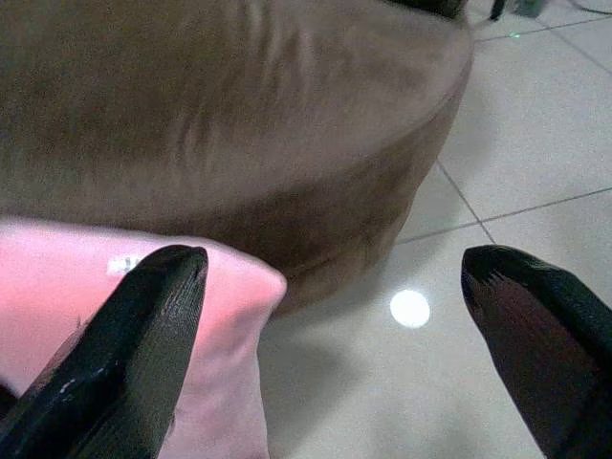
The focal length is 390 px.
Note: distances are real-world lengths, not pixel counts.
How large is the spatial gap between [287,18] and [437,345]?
486 mm

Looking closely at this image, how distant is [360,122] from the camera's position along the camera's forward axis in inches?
12.68

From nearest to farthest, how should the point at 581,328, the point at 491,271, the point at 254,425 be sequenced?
the point at 581,328 → the point at 491,271 → the point at 254,425

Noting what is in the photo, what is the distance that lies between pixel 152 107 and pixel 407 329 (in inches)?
19.02

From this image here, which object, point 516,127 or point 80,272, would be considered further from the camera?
point 516,127

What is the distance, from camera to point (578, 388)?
6.4cm

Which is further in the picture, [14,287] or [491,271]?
[14,287]

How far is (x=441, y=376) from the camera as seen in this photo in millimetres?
556

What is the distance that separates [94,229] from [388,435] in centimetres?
44.9

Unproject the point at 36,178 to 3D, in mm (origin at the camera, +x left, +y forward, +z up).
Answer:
(183, 267, 33)

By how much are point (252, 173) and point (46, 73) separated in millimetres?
172

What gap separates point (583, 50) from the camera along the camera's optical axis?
1014 millimetres

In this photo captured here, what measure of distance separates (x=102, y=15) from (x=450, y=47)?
322mm

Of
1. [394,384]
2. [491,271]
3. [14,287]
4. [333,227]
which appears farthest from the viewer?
[394,384]

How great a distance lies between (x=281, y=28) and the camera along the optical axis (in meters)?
0.335

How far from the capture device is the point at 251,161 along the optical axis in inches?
11.48

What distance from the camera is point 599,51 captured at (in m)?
1.008

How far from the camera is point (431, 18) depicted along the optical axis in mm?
401

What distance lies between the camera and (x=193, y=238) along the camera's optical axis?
292 mm

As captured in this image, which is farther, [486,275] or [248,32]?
[248,32]

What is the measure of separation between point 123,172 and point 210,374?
150 millimetres

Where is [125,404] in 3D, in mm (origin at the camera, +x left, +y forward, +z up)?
(28, 60, -28)

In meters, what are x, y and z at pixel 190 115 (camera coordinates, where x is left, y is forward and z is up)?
(0.083, 0.287, 0.082)
